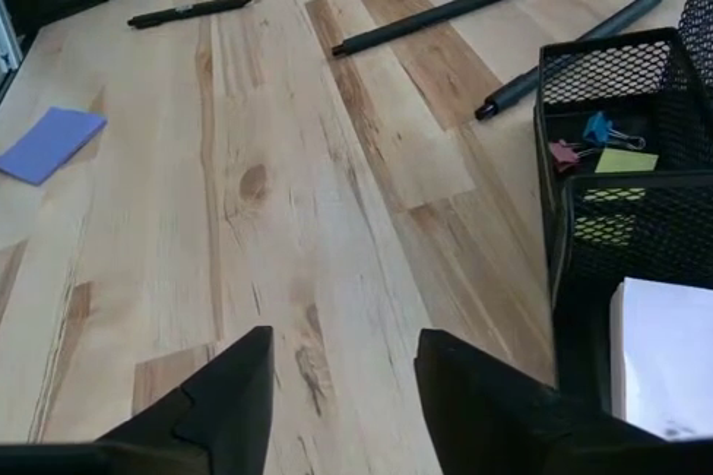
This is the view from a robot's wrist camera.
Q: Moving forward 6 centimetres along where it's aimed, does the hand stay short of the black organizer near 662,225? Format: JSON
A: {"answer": false}
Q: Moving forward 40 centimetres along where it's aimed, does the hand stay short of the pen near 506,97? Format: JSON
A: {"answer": false}
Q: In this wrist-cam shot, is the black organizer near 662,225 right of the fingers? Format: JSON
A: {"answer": true}
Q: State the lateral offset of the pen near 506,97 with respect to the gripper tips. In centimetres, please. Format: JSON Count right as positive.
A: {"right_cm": 9.6}
